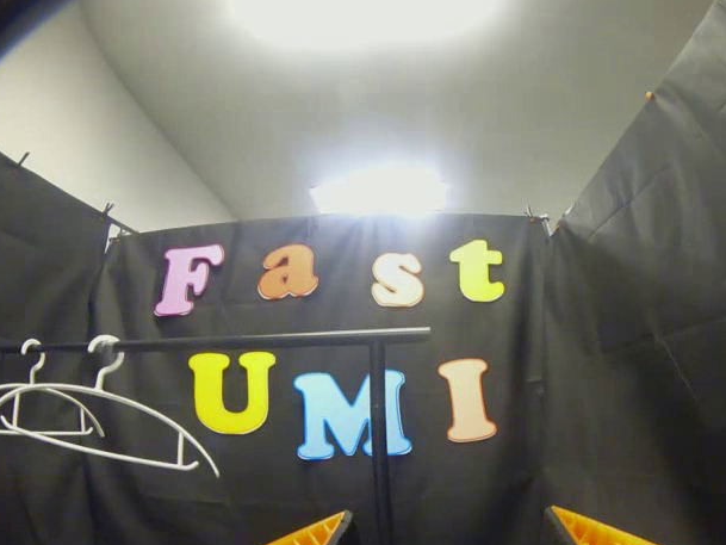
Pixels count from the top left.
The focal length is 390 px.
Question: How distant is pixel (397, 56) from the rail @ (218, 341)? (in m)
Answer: 2.4

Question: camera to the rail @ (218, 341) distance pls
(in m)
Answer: 0.4

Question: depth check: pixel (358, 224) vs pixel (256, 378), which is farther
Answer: pixel (358, 224)

